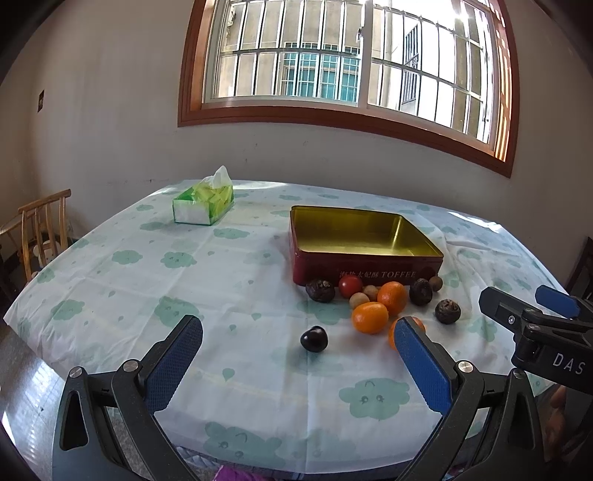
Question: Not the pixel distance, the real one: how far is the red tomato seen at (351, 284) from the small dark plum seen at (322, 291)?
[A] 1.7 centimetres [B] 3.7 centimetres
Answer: B

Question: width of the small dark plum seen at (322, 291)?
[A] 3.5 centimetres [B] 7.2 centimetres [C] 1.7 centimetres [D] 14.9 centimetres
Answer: A

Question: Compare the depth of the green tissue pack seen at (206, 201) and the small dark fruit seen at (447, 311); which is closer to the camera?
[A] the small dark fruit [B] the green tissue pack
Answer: A

